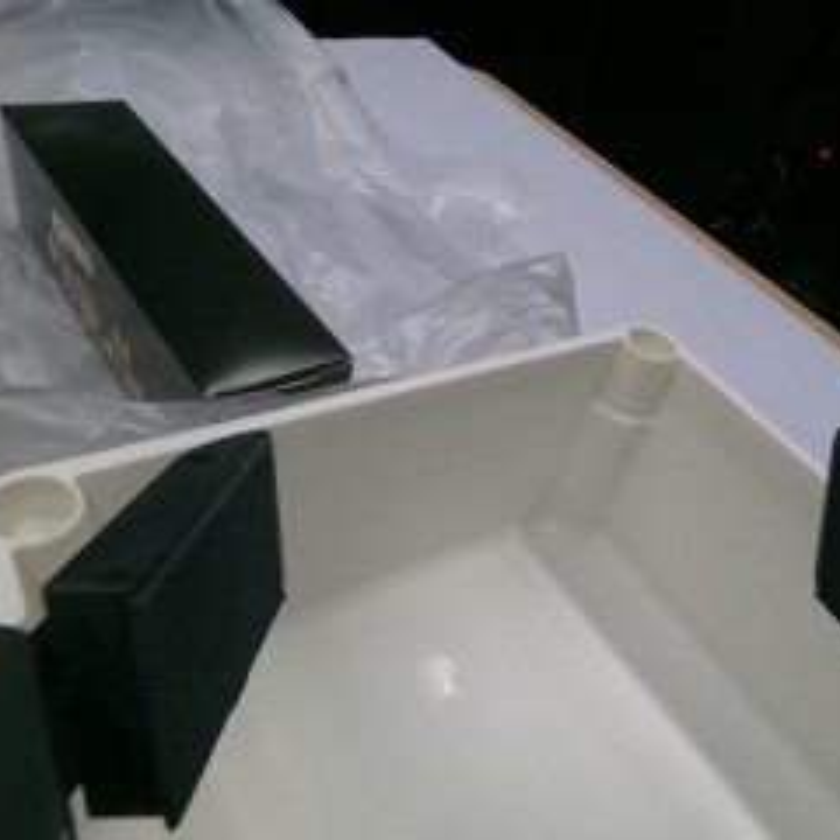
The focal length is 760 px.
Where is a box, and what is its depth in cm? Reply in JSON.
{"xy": [204, 330], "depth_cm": 22.7}
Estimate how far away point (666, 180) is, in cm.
206.1
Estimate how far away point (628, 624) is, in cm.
25.5
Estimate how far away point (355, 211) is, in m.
0.36
